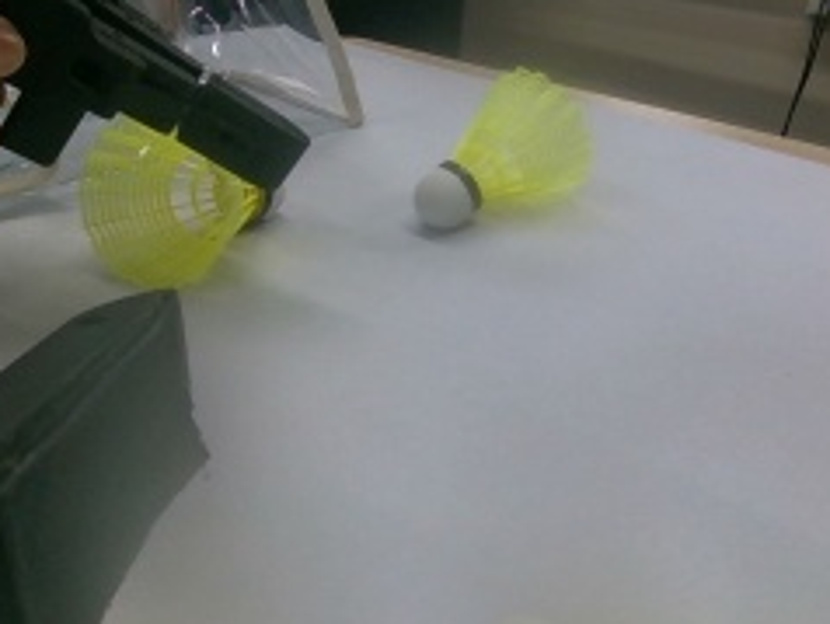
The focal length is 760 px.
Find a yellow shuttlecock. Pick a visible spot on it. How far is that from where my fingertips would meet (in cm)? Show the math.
Where the fingertips would meet: pixel (530, 312), depth ≈ 11.2 cm
Yellow shuttlecock: pixel (517, 162), depth ≈ 33.7 cm
Ahead = object depth − fingertip depth = 33.7 − 11.2 = 22.5 cm
Right of the fingertips ≈ 1.2 cm
Down from the fingertips ≈ -5.3 cm
Straight-line distance = √(ahead² + right² + down²) = √(22.5² + 1.2² + (-5.3)²) = 23.1 cm
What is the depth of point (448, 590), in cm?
16.6
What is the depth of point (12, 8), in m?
0.20
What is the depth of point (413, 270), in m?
0.30
